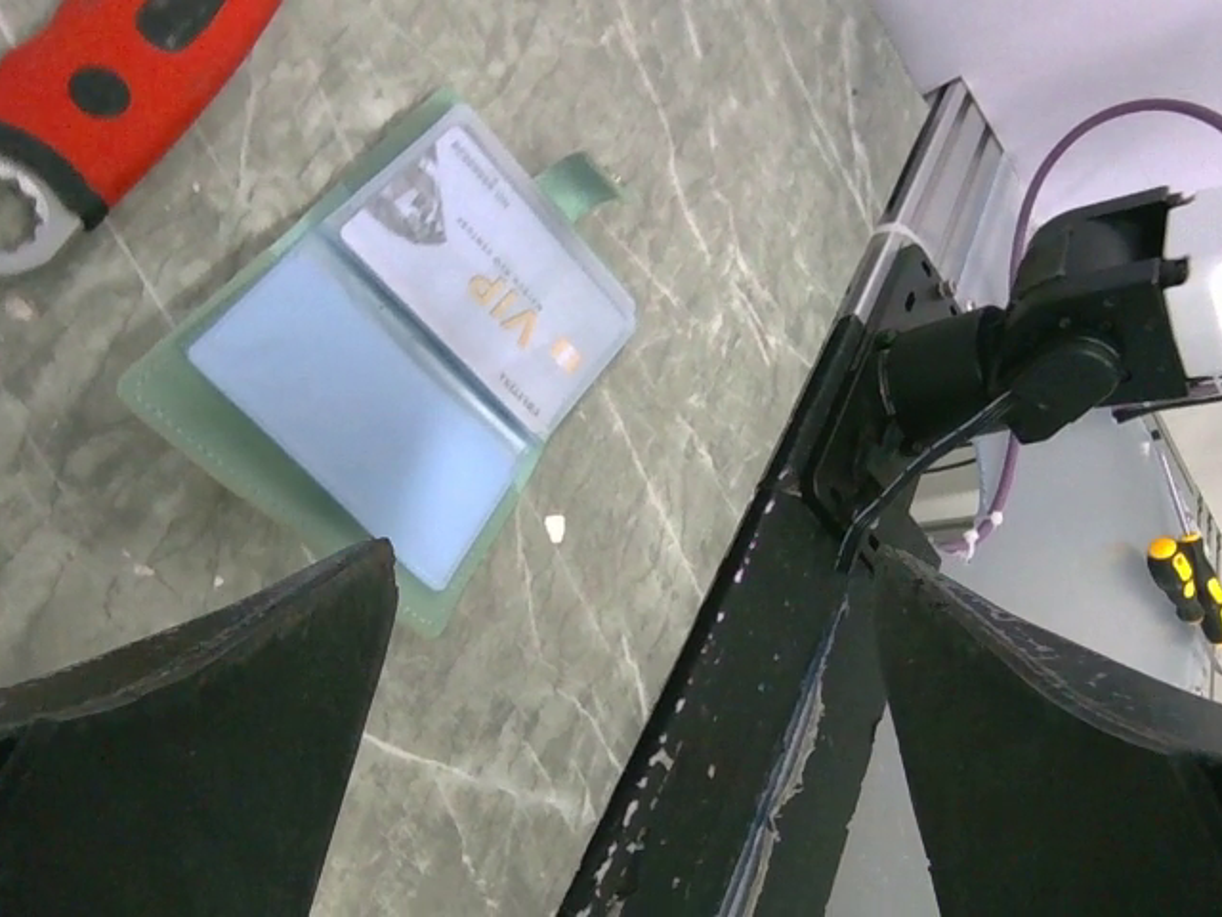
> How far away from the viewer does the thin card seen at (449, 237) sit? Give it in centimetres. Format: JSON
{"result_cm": 25.5}
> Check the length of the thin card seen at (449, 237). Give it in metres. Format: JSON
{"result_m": 0.088}
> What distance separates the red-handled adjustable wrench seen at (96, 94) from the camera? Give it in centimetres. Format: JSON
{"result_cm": 20.1}
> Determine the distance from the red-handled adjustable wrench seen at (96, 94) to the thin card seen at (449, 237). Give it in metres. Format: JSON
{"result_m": 0.094}
